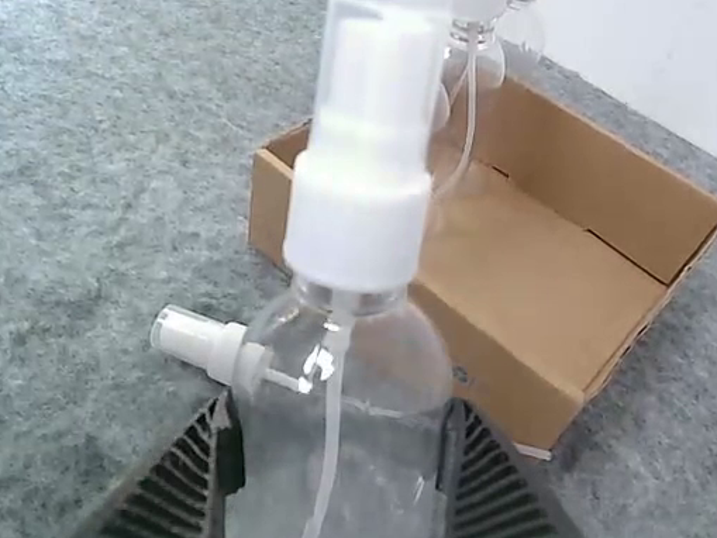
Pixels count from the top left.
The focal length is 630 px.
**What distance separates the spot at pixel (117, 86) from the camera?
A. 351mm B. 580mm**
A

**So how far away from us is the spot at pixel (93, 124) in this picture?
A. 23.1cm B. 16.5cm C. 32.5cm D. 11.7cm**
C

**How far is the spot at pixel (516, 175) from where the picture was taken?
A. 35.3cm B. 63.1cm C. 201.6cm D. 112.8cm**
A

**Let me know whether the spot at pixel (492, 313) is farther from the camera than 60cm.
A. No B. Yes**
A

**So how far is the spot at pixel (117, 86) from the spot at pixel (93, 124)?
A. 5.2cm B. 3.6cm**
B

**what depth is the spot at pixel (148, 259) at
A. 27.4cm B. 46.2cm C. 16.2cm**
A

